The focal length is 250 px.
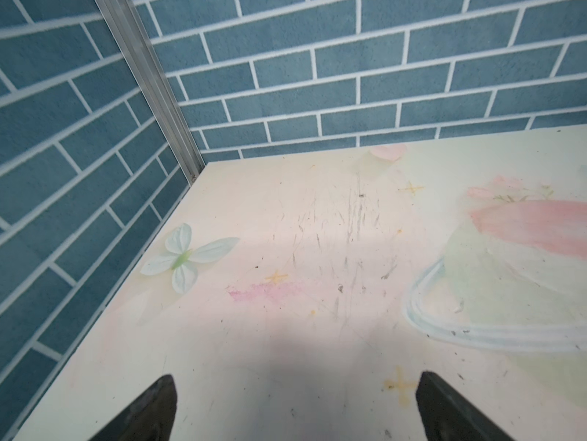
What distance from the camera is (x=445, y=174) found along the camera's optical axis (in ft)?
1.017

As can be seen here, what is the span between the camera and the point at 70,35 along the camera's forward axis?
0.312 metres

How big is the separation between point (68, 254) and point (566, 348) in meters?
0.467

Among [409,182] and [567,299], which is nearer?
[567,299]

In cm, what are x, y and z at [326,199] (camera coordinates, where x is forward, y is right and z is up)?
(32.2, 4.3, 2.4)

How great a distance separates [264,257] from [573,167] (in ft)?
1.197

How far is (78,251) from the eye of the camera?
30.0 cm

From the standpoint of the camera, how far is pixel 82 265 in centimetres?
30.3

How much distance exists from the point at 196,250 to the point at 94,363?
0.440ft

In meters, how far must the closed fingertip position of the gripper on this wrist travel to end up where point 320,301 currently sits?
0.128

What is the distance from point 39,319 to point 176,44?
0.373 metres

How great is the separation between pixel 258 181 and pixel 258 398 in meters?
0.278

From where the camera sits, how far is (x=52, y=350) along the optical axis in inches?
10.34

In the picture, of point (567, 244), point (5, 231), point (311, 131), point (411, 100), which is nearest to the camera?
point (567, 244)

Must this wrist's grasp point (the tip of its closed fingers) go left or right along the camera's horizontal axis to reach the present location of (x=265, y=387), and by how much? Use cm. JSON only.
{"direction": "left", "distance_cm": 2.2}

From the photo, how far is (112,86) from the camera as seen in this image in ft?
1.168

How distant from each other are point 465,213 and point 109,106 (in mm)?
465

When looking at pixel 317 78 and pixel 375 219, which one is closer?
pixel 375 219

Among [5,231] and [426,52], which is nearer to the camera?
[5,231]

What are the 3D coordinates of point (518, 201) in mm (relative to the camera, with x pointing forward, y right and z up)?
(258, 238, 18)

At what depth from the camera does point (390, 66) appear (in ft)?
1.143

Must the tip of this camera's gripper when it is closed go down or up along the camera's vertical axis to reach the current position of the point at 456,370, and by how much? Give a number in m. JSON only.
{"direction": "down", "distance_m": 0.039}

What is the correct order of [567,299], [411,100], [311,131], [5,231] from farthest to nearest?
[311,131] → [411,100] → [5,231] → [567,299]

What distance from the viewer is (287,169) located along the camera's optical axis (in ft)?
1.294

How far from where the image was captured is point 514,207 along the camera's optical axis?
0.828 feet

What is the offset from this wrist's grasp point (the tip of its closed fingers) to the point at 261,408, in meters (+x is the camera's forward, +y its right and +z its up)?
(0.074, -0.024, -0.067)

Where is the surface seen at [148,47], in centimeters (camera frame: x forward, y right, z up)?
(38.1, -21.2, 23.6)
